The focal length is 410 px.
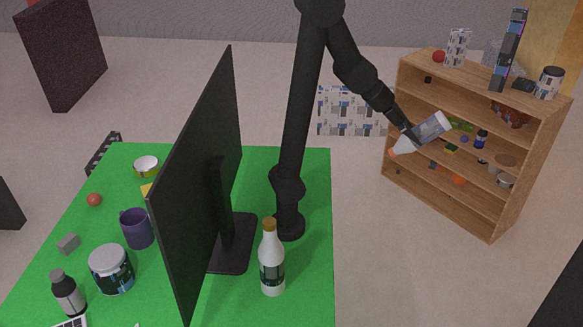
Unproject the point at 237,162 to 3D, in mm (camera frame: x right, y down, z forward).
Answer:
(-164, -2, 1261)

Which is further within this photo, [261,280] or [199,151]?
[261,280]

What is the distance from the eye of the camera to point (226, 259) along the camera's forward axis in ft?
3.54

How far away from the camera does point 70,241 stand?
1098mm

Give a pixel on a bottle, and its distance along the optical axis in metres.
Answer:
(271, 260), 0.916 metres

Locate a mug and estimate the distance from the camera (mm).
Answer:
[139, 232], 1081 mm

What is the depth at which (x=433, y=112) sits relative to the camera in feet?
7.33

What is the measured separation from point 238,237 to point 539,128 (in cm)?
129.9

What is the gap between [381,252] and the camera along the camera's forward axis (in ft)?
6.78

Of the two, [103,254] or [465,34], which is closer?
[103,254]

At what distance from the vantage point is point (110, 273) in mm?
956

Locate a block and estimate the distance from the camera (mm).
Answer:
(68, 243), 1094 mm

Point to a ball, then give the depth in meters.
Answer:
[93,199], 1.227 meters

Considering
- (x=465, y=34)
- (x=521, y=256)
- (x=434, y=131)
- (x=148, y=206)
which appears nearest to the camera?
(x=148, y=206)

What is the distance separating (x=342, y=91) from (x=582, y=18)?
1.28 metres

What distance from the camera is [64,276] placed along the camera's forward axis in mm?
901

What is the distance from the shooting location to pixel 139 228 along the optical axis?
42.36 inches

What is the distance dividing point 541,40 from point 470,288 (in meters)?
1.26

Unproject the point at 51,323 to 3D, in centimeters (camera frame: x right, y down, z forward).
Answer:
(-55.2, 36.9, 95.2)

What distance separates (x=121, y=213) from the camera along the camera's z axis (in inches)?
43.23

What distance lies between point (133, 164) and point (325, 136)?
1.70 m
